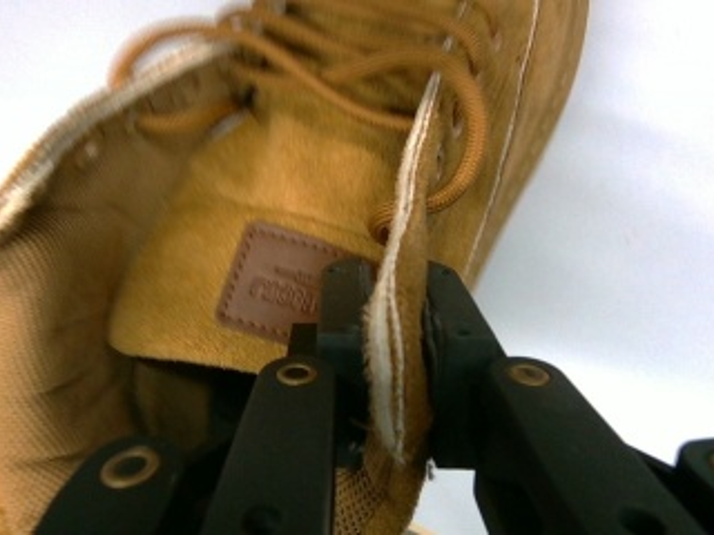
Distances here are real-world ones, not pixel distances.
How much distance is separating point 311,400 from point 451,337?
0.03 m

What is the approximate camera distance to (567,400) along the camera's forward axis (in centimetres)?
6.7

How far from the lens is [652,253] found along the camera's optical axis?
21.6 centimetres

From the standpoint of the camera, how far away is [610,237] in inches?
8.56

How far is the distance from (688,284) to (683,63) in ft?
0.31

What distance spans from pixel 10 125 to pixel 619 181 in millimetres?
296

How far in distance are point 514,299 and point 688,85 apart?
0.381ft

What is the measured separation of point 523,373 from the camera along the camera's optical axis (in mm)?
73

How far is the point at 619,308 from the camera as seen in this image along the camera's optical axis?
0.722 feet

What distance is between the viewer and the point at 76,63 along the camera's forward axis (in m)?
0.23

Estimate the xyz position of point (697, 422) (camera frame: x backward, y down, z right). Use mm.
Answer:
(-221, 70, 153)

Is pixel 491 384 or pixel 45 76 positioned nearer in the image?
pixel 491 384

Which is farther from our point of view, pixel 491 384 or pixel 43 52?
pixel 43 52

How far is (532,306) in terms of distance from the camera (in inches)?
8.81

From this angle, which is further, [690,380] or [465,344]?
[690,380]

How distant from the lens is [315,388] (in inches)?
2.75

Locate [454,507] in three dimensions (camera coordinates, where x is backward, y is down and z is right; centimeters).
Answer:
(-23.7, 11.7, 4.7)

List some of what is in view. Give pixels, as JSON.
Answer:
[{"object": "leather label", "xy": [275, 279]}]
